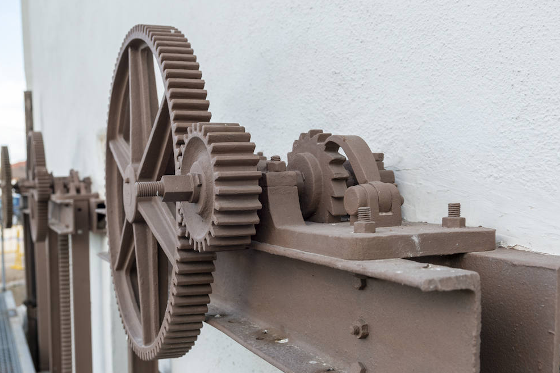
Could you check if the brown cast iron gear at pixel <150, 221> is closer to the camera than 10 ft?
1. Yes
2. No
1
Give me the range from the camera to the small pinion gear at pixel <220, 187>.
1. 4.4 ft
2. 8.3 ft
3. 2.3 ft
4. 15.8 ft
1
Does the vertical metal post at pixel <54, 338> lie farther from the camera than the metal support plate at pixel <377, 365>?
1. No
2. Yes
2
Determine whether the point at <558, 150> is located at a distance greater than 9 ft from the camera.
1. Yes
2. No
2
